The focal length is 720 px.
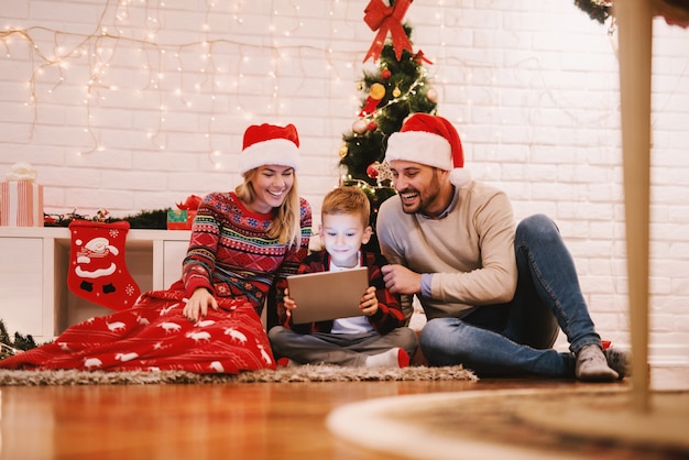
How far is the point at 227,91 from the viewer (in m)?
3.16

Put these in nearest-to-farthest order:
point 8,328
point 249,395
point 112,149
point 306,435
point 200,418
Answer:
point 306,435, point 200,418, point 249,395, point 8,328, point 112,149

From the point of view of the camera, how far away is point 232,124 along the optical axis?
10.4 feet

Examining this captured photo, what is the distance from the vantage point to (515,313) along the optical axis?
6.52 ft

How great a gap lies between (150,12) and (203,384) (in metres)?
2.06

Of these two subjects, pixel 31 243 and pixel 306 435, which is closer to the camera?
pixel 306 435

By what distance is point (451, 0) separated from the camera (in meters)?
3.34

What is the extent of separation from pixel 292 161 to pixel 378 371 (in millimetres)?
776

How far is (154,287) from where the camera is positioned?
103 inches

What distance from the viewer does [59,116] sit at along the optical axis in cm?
304

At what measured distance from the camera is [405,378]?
1684 mm

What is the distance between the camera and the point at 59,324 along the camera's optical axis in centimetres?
272

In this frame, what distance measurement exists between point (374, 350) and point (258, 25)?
1.79 meters

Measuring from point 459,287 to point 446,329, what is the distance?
0.13 m

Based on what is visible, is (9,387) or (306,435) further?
(9,387)

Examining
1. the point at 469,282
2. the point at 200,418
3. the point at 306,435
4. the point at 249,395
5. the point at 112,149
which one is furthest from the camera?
the point at 112,149

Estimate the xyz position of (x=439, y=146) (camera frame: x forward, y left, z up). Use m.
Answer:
(2.13, -0.28, 0.24)

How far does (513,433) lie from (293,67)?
8.77 feet

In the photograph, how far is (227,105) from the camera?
3.16 meters

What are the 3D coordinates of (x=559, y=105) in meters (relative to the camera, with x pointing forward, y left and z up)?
(3.38, -1.00, 0.58)

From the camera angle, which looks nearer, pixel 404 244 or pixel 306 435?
pixel 306 435

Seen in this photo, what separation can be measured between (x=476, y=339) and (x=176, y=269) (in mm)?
1279

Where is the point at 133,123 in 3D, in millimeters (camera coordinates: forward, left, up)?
(3092, 899, 453)
